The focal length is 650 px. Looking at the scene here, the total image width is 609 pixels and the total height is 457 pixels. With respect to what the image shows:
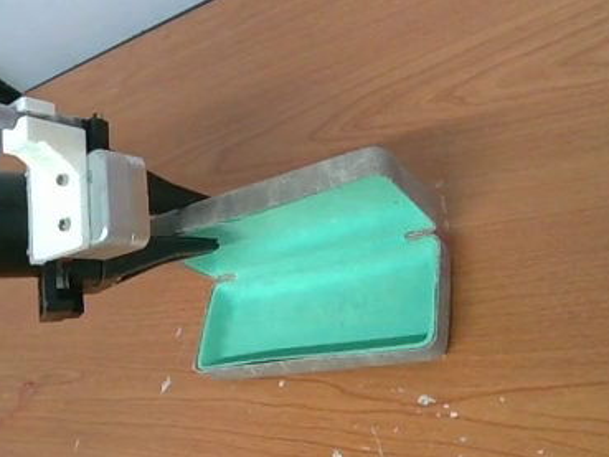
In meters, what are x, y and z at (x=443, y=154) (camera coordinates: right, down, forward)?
(0.080, -0.043, 0.384)

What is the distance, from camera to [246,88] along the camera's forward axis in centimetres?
53.6

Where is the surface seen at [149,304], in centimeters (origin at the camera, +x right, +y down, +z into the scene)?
(-11.8, 5.8, 48.3)

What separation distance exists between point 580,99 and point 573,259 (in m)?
0.092

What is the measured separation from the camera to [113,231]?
0.268 meters

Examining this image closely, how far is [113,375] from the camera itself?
0.470 meters

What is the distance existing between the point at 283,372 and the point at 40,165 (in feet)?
0.588

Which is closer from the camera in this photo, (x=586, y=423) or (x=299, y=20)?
(x=586, y=423)

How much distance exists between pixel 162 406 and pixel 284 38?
1.002ft

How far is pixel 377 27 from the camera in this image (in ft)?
1.552

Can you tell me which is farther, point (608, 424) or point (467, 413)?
point (467, 413)

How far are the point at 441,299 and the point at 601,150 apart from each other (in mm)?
107

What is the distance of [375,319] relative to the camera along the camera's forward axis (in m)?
0.356

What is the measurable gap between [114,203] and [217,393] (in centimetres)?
17.7

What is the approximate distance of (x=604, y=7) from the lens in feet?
1.204

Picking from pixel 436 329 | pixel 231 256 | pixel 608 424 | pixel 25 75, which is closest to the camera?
pixel 608 424

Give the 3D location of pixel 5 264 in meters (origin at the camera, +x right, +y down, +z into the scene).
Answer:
(-0.152, 0.018, 0.318)

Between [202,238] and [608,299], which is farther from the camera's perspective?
[202,238]

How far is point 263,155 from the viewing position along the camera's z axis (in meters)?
0.483

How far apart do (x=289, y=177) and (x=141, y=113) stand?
0.348 meters

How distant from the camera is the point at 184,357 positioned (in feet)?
1.425

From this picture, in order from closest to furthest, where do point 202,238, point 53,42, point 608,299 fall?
point 608,299 < point 202,238 < point 53,42

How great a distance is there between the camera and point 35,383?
52.6 cm
